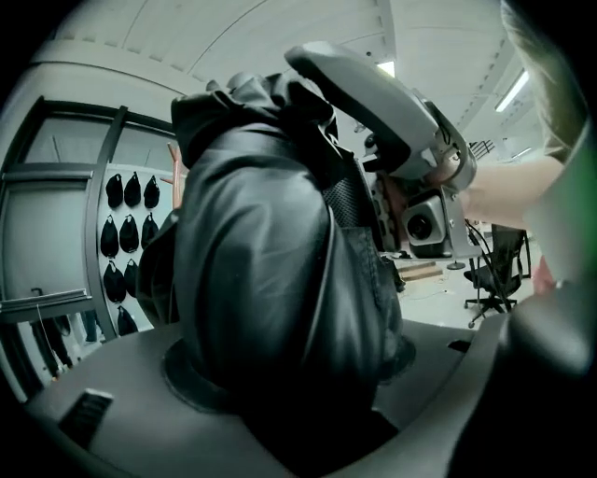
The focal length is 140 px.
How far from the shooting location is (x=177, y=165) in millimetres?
473

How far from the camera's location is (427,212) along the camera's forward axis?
7.1 centimetres

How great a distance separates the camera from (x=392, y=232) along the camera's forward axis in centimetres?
10.7
